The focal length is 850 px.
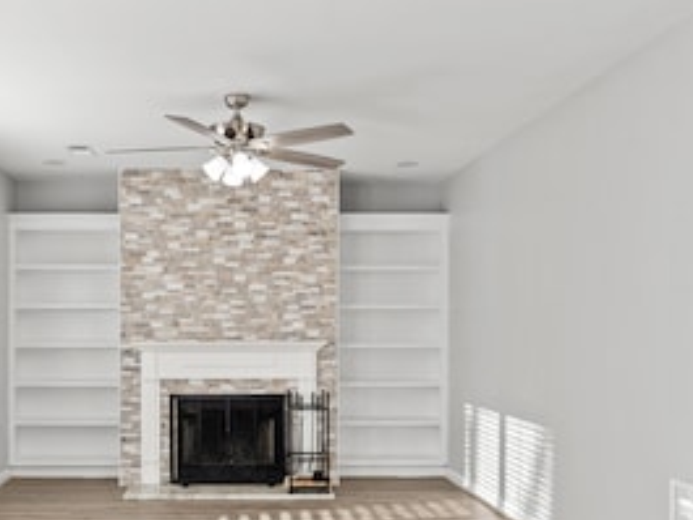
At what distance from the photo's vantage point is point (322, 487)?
7.04 m

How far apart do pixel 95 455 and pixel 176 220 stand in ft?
7.48

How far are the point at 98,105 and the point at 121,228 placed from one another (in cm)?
212

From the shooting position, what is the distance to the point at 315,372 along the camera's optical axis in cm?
730

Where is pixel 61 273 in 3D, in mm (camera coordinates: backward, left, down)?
(-7510, 2620, 118)

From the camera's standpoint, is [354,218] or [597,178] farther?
[354,218]

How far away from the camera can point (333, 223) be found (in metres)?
7.47

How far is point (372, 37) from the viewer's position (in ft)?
13.9

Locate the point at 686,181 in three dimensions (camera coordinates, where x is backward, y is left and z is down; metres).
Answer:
(-4.13, -1.50, -0.33)

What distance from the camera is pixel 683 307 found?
411 cm

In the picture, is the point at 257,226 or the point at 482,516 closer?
the point at 482,516

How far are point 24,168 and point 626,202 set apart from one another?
491cm

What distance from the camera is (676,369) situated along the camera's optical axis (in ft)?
13.6

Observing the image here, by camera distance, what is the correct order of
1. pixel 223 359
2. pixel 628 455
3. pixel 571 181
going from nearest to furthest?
1. pixel 628 455
2. pixel 571 181
3. pixel 223 359

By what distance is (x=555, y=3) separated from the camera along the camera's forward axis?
390 cm

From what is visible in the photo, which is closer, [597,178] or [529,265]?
[597,178]

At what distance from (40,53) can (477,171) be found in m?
4.01

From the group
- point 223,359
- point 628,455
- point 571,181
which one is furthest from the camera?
point 223,359

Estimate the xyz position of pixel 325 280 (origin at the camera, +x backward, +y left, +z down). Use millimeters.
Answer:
(-7415, 208, 195)

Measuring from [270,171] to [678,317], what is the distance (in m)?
4.03

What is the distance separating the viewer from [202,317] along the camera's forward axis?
284 inches

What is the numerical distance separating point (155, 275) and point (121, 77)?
2807 millimetres

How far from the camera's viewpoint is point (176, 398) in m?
7.11
